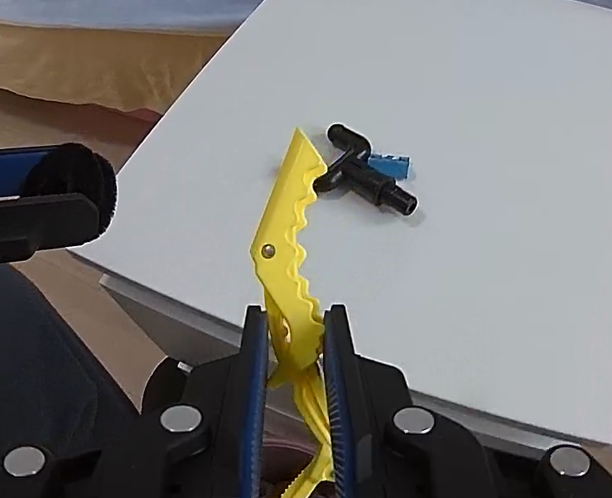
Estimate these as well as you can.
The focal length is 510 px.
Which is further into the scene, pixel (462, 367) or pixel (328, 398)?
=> I think pixel (462, 367).
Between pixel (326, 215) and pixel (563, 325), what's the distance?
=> Best guess: 150 mm.
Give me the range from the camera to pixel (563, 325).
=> Roughly 242 mm from the viewpoint.
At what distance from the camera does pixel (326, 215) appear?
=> Approximately 302 mm.
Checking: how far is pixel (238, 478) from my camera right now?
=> About 74 mm from the camera.
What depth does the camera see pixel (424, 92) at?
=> It's about 349 mm away.
